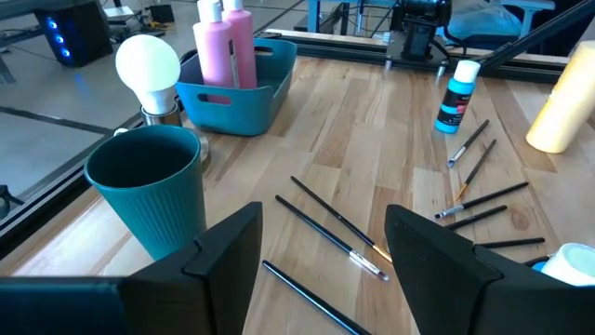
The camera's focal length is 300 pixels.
- For someone being photographed and looking back at this camera, is the teal cup on their right or left?
- Right.
- To look directly at the teal cup, should a person facing the camera head-on turn left or right?
- Right.
- Does a rightward nudge carry the light bulb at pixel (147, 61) away from the centre or toward the centre of the image?
- Toward the centre.
- Coming at the light bulb from the side nearest the gripper: is that from the left or right in the image?
- Right.
